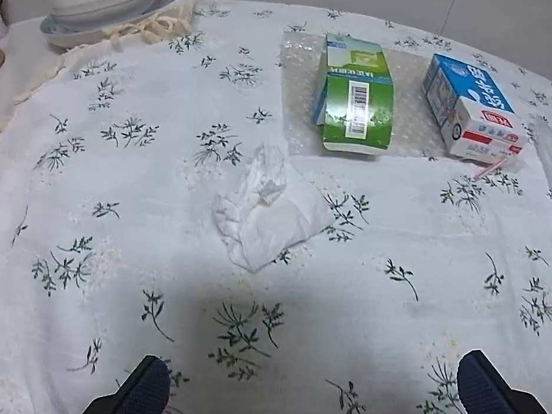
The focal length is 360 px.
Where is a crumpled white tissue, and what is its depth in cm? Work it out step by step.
Pixel: (266, 205)
Endpoints: (224, 243), (299, 179)
Size in pixels = sqrt((299 - 224)^2 + (243 - 179)^2) = 99 px
Real size ≈ 5.7 cm
Distance from the camera = focal length * real size / size in pixels = 360 * 5.7 / 99 = 20.7 cm
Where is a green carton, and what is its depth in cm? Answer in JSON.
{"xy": [356, 102], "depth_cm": 23.1}
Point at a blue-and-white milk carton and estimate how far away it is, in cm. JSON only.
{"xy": [475, 108], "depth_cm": 25.4}
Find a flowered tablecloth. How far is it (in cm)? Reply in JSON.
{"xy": [257, 358], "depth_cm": 17.5}
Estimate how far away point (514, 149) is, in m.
0.264
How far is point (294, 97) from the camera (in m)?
0.291
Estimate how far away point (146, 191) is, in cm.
21.5
